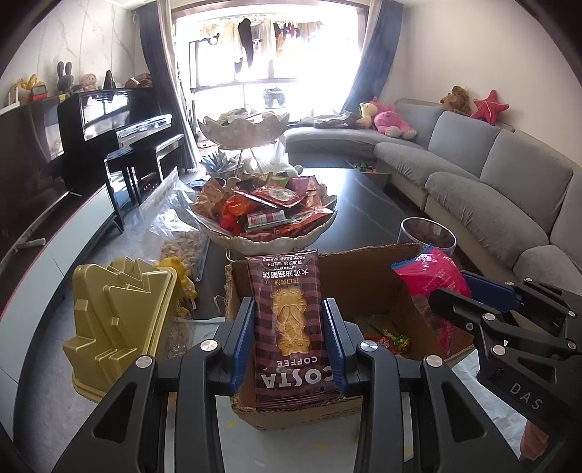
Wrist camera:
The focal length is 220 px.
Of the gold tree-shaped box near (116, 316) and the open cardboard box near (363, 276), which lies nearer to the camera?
the gold tree-shaped box

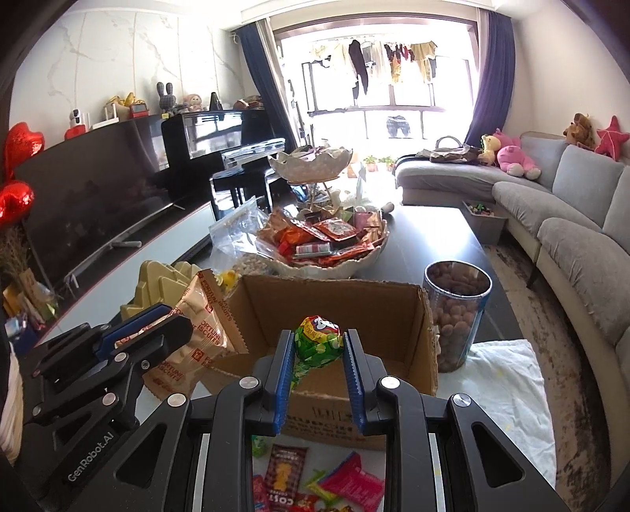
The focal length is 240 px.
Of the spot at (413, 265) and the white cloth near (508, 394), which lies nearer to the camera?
the white cloth near (508, 394)

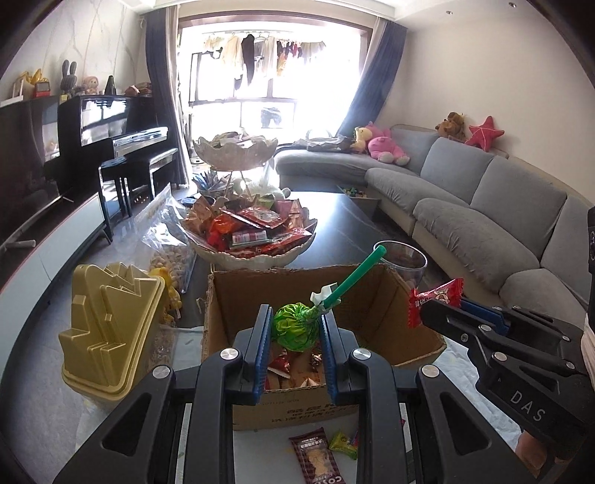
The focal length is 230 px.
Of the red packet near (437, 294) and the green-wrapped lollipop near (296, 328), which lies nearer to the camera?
the green-wrapped lollipop

